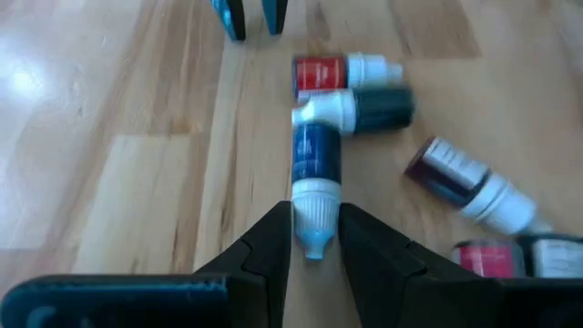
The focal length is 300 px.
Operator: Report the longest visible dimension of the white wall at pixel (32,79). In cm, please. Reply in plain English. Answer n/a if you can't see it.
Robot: n/a
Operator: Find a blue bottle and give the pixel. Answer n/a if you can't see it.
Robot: (315,156)
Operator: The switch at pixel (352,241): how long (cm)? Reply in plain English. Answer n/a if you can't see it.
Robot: n/a
